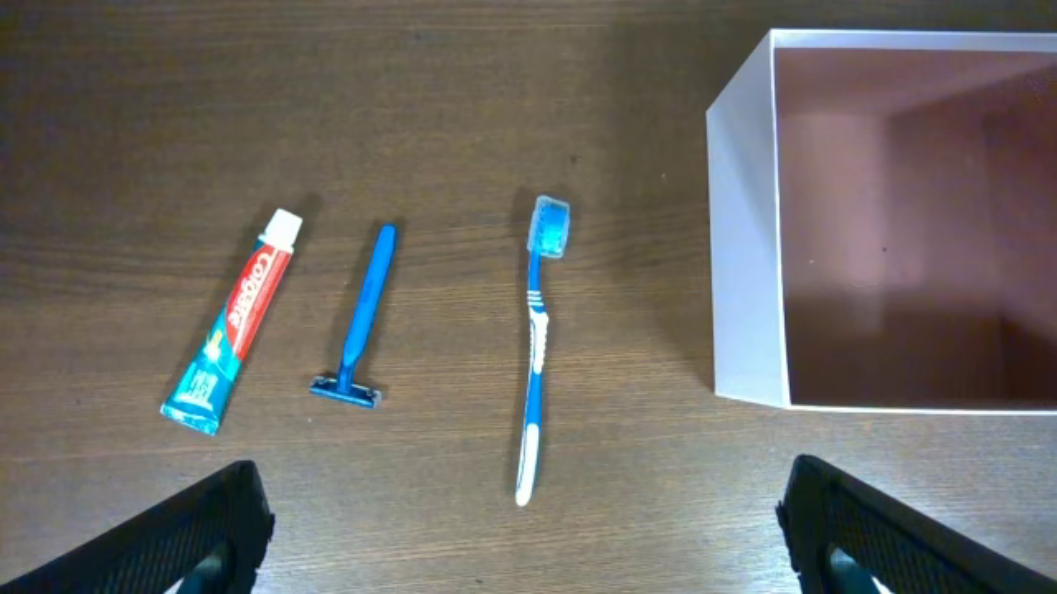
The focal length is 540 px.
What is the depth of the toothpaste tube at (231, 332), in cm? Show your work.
True size ≈ 14.1 cm
Endpoints: (186, 424), (291, 214)
Apparent size = sqrt((291 - 186)^2 + (424 - 214)^2) = 235 px
Distance from the camera = focal length * true size / apparent size = 540 * 14.1 / 235 = 32.4 cm
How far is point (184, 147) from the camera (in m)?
0.352
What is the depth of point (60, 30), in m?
0.361
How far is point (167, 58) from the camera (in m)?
0.359
